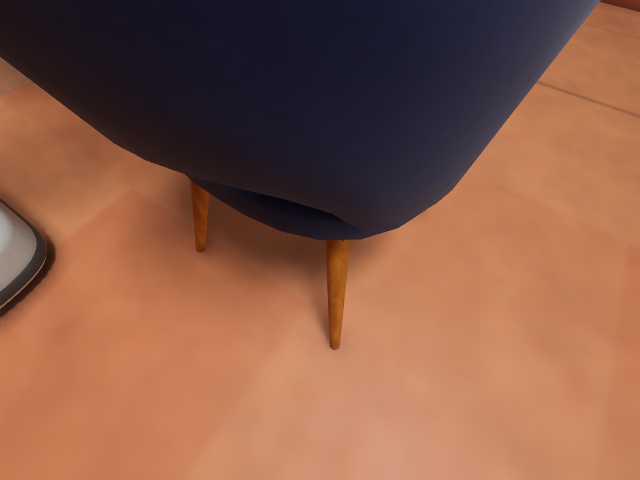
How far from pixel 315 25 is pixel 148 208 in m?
0.817

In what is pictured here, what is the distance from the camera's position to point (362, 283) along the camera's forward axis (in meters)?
0.678

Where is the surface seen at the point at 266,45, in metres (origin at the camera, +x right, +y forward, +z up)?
(-0.019, 0.104, 0.071)

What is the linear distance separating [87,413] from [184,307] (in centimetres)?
24.5

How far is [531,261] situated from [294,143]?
78.4 centimetres

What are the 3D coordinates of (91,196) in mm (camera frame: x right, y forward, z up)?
(-631, 790, 120)

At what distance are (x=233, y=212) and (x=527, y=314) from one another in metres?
0.755

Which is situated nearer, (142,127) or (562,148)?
(142,127)

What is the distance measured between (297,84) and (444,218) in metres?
0.738

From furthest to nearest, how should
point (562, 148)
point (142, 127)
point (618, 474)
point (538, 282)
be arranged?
point (562, 148) → point (538, 282) → point (618, 474) → point (142, 127)

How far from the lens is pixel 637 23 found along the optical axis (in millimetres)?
1329

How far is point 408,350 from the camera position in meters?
0.606

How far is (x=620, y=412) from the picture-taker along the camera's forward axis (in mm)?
556

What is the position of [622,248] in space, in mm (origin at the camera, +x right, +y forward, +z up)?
(780, 736, -22)

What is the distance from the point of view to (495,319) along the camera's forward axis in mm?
641

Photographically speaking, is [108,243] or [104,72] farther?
[108,243]

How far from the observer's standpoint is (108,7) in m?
0.092

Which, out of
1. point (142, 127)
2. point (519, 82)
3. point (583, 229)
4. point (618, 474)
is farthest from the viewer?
point (583, 229)

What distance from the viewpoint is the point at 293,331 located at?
0.621 metres

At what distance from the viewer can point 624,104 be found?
3.379 feet

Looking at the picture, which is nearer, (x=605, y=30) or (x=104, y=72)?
(x=104, y=72)

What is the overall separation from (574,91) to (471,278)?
946mm

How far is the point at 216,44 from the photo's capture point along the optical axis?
0.102 metres
